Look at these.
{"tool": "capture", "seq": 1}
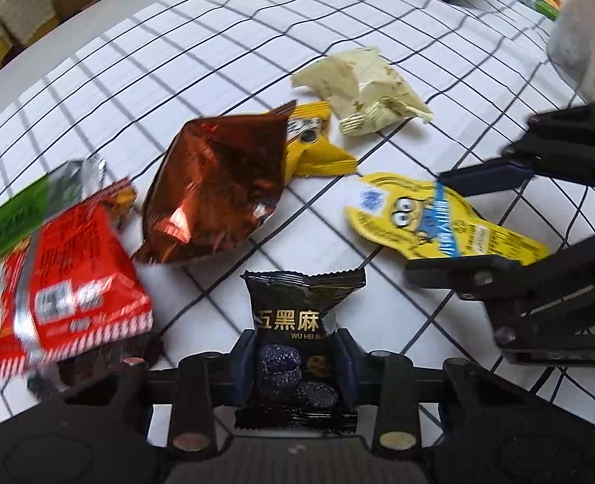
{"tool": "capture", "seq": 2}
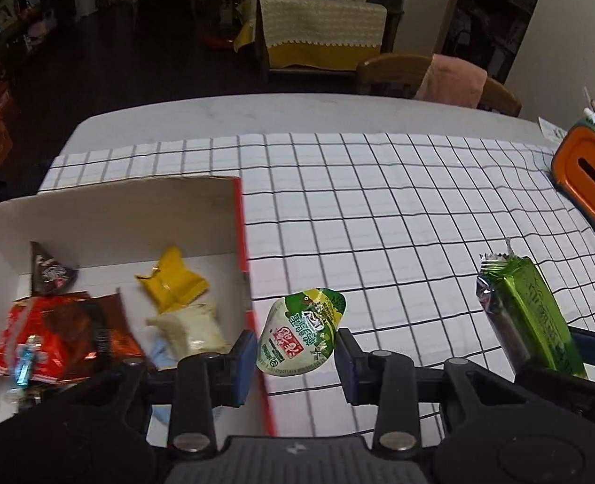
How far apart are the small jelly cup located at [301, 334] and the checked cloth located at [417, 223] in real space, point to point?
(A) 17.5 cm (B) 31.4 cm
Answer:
B
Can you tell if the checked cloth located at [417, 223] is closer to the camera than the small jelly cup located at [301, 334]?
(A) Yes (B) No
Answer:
B
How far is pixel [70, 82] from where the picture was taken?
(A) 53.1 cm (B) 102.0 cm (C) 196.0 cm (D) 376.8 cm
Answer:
C
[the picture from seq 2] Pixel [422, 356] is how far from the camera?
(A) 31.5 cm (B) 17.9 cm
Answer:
A
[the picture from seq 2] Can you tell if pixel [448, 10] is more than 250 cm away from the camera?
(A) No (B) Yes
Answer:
A
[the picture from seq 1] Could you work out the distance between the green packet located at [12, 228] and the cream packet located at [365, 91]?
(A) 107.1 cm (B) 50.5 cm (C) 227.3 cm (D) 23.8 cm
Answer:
D
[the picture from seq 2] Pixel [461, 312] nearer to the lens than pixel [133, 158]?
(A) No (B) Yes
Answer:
B
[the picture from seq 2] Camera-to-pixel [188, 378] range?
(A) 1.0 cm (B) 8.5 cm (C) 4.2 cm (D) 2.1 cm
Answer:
B
